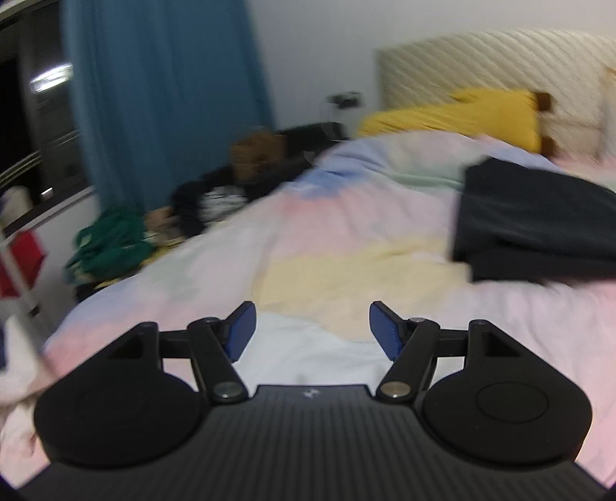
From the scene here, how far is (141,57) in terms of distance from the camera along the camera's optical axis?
1.219 metres

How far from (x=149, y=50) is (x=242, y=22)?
0.698 m

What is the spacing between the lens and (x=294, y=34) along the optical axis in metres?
1.363

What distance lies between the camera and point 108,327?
0.442 meters

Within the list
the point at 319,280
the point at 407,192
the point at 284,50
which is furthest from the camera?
the point at 284,50

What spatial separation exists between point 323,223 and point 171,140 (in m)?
1.397

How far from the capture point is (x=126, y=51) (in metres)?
1.138

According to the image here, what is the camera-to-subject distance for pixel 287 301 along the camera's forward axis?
45.1cm

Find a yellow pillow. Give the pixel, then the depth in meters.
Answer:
(458,116), 0.837 meters

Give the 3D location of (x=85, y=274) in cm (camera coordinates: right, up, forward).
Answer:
(-104.5, -11.5, 100.9)

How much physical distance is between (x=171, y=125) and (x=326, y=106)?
3.106 ft

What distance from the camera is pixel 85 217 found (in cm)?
131.0

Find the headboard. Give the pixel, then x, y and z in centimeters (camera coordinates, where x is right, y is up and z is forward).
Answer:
[489, 66], at (66.1, 69.2, 77.3)

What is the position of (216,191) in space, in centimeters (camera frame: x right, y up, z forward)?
(-59.1, 35.0, 164.4)

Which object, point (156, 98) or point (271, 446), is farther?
point (156, 98)

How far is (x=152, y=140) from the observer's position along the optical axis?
1.446 meters

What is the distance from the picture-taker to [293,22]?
1318 mm

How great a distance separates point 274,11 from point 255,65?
43.4 cm

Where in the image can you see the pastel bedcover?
(347, 247)

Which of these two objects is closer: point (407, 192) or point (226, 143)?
point (407, 192)

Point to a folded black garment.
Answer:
(535, 224)
